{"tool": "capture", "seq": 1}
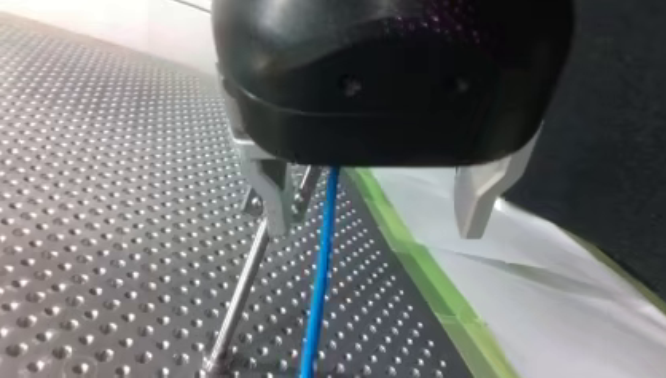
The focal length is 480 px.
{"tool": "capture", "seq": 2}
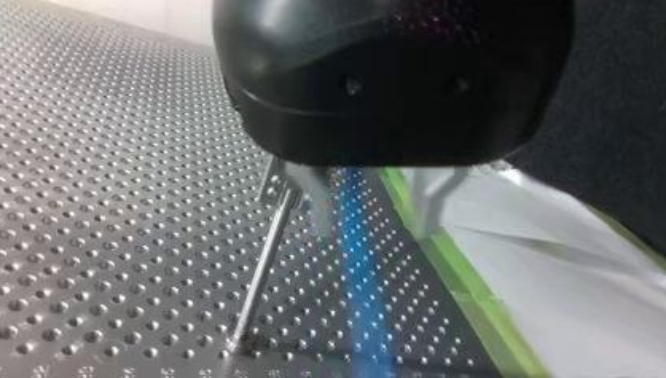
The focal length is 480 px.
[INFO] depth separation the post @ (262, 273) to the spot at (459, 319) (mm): 123
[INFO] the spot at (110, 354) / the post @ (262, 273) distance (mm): 91
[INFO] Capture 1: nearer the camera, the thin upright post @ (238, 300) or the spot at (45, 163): thin upright post @ (238, 300)
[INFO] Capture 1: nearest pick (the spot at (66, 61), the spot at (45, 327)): spot at (45, 327)
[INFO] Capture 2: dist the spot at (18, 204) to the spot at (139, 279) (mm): 105
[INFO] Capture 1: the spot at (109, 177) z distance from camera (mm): 415
